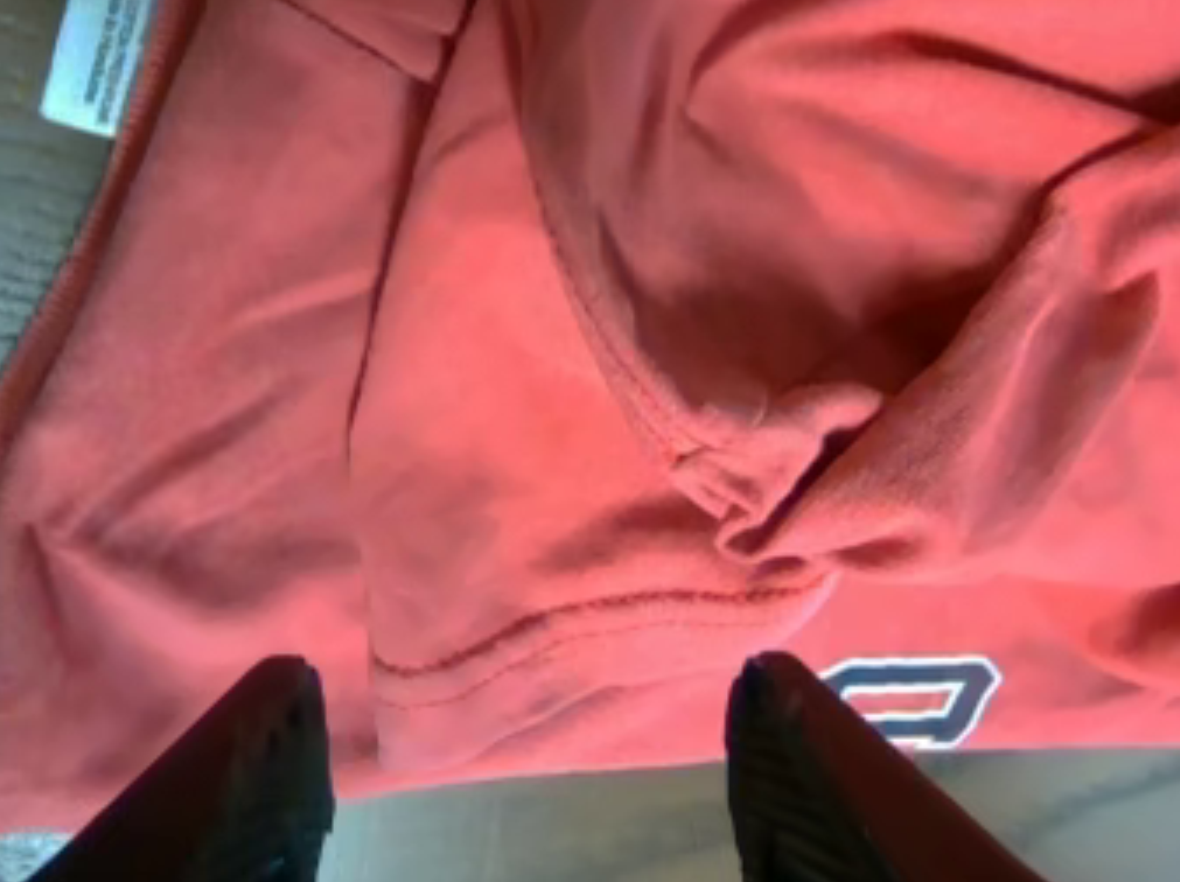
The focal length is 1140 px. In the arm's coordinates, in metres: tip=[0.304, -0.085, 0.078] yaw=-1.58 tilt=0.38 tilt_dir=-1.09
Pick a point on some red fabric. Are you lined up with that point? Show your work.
Red fabric: at (463, 348)
Where the gripper would land: (340, 391)
Gap right in the image ≈ 0.018 m
Gap up in the image ≈ 0.006 m
Image right, in the arm's axes = (cos(yaw), sin(yaw)) = (cos(-1.58), sin(-1.58)) = (-0.009, -1.000)
Image up, in the arm's axes = (-sin(yaw), cos(yaw)) = (1.000, -0.009)
Move = gap right × image right + gap up × image up = 0.018 × (-0.009, -1.000) + 0.006 × (1.000, -0.009) = (0.006, -0.018) m
Goal = tip + move = (0.304, -0.085) + (0.006, -0.018) = (0.310, -0.103) m
Distance to move = √(0.006² + (-0.018)²) = 0.019 m
Lined up (within 0.02 m)? 0.019 < 0.02, so yes
